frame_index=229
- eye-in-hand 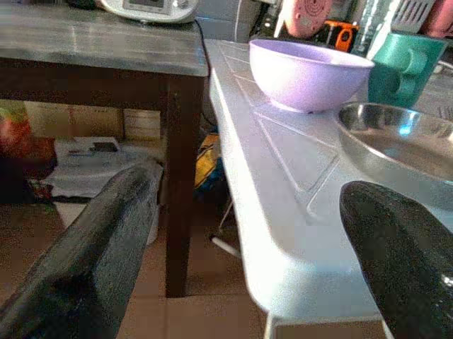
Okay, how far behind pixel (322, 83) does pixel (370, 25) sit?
approx. 423 millimetres

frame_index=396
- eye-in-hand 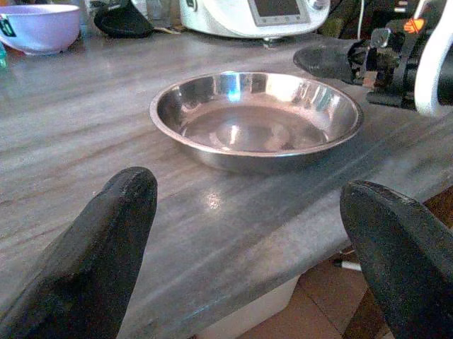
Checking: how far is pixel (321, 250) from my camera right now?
approx. 140 millimetres

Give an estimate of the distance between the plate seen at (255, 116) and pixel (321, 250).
approx. 146 millimetres

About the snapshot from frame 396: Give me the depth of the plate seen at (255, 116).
approx. 255 millimetres

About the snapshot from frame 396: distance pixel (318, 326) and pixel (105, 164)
approx. 819 millimetres

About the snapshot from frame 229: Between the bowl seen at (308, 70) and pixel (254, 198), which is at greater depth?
the bowl seen at (308, 70)

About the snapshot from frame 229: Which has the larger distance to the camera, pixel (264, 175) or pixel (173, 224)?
pixel (173, 224)

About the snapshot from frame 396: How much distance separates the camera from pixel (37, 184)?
approx. 181 millimetres

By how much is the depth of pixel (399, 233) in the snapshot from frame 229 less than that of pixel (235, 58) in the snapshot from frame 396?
363 millimetres

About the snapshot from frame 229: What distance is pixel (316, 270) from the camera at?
approx. 146 millimetres

